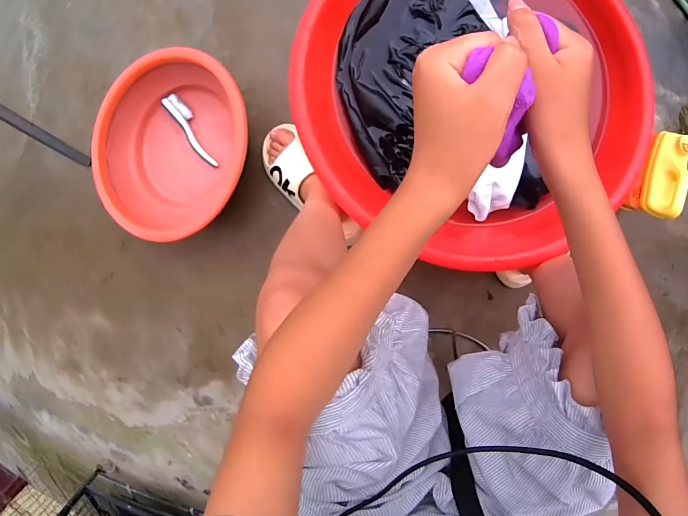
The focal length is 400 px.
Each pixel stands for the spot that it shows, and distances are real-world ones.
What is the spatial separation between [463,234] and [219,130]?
0.524m

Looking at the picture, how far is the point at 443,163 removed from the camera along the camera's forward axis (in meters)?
0.208

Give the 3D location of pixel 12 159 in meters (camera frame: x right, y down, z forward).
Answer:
(-1.092, -0.307, 0.939)

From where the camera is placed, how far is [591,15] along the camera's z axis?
1.623 ft

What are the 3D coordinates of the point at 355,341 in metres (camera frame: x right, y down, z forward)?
(0.008, 0.058, 0.275)

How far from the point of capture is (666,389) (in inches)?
8.35

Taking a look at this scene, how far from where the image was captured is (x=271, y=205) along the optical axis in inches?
32.46

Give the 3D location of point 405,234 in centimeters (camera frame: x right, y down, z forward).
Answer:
(3.5, -1.4, 23.0)

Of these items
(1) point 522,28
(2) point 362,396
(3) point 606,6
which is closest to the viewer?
(1) point 522,28

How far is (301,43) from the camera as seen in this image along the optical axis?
55.6cm

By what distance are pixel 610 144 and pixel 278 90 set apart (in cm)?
63.6

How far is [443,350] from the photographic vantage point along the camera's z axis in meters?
0.814

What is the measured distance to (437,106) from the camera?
0.198m

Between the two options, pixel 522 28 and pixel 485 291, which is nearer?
pixel 522 28

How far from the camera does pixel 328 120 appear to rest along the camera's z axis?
628mm

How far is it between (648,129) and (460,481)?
60.2 centimetres

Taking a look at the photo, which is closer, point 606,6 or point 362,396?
point 362,396

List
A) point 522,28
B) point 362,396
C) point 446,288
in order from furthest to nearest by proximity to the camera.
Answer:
1. point 446,288
2. point 362,396
3. point 522,28

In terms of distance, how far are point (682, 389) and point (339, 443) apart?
971 millimetres

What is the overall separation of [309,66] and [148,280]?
2.152 ft

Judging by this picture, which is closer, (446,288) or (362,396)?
(362,396)

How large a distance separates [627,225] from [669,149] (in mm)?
248

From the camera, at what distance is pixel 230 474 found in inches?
9.68
